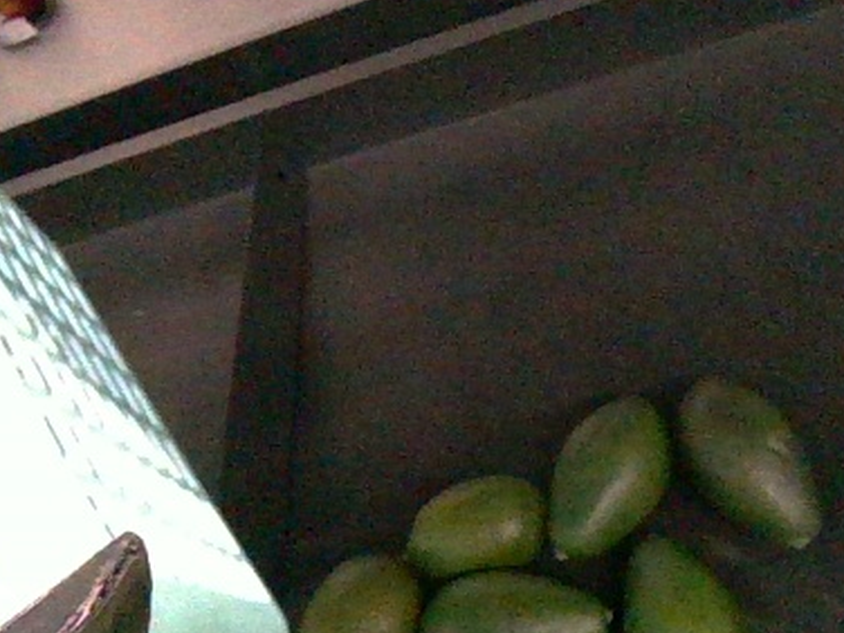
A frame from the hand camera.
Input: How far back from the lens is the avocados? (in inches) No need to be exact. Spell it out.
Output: Eighteen inches
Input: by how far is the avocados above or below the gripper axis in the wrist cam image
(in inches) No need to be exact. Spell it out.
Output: Ten inches down
